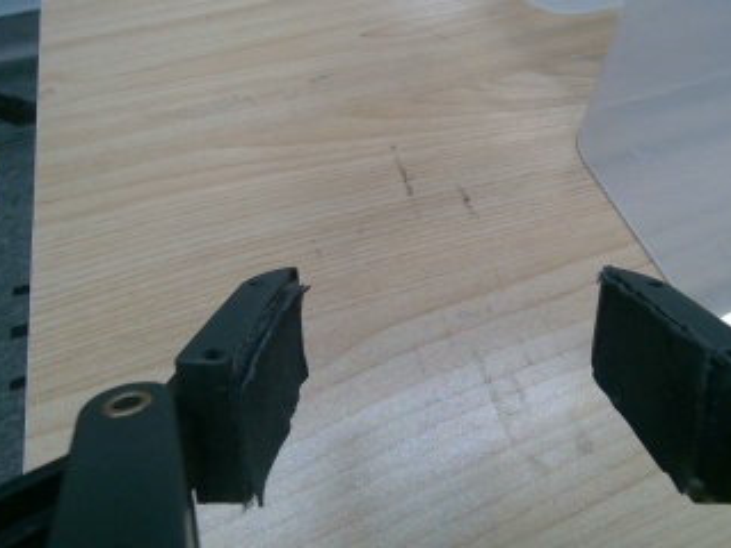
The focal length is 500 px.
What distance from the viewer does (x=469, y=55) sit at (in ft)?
0.81

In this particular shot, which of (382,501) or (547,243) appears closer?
(382,501)

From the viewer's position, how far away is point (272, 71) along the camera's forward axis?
0.816ft

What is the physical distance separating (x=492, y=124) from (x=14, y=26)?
1424mm

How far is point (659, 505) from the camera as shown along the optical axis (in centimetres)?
14.0

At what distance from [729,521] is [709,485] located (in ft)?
0.31

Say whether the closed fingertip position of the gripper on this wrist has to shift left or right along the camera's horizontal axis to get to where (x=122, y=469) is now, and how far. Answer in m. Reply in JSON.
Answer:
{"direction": "left", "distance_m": 0.044}

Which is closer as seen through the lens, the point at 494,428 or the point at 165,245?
the point at 494,428

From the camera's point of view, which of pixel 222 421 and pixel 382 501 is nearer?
pixel 222 421

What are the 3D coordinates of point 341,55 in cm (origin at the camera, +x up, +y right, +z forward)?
(11.1, -1.2, 25.2)

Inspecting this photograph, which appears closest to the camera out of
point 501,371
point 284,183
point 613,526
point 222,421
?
point 222,421

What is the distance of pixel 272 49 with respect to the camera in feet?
0.84

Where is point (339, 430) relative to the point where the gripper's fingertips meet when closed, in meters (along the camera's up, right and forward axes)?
(-0.043, -0.025, 0.046)

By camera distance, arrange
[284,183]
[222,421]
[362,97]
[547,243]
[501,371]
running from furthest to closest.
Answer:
[362,97]
[284,183]
[547,243]
[501,371]
[222,421]

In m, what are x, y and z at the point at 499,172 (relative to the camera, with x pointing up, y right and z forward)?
(0.044, 0.057, 0.208)

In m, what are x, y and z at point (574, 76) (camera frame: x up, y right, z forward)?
(0.097, 0.103, 0.235)

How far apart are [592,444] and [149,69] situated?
0.850 ft

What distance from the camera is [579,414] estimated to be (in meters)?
0.15

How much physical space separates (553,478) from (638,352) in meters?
0.08

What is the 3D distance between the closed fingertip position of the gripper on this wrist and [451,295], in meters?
0.07

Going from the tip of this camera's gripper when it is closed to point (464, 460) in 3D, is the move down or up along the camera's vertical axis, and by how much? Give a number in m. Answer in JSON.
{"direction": "down", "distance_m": 0.050}

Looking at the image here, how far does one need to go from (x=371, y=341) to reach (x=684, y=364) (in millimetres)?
112

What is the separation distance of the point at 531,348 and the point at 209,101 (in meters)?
0.18

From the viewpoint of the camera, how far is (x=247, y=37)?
0.26m

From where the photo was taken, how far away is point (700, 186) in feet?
0.50

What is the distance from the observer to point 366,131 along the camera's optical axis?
225mm

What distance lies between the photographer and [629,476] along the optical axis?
145mm
